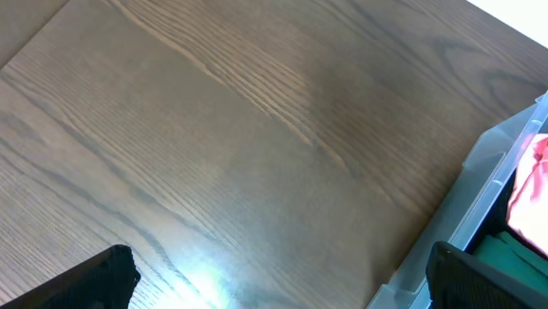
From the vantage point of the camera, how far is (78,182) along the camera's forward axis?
1.433 feet

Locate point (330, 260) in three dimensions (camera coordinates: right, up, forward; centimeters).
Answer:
(7.7, -14.3, 41.9)

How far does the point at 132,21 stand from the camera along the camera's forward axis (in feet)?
1.596

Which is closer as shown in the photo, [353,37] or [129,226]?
[129,226]

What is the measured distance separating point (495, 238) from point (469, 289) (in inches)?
12.48

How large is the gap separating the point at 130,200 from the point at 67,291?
394 mm

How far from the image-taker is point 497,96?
465 mm

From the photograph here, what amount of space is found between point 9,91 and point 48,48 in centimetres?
8.7

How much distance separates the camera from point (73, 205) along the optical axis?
430 mm

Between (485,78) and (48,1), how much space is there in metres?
0.707

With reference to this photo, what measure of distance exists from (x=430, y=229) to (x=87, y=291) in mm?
423

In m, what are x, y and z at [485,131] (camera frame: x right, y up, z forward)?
(0.314, 0.034, 0.453)

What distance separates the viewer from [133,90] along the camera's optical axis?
0.464 m

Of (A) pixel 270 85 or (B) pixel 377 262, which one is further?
(A) pixel 270 85

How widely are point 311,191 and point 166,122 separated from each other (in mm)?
234

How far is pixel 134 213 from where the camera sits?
0.429m

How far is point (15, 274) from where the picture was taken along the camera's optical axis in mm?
412

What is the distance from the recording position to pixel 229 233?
1.392 ft

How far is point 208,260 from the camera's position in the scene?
41.8 cm

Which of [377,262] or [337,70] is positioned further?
[337,70]

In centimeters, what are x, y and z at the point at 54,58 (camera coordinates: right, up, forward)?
(-34.2, 14.9, 47.3)
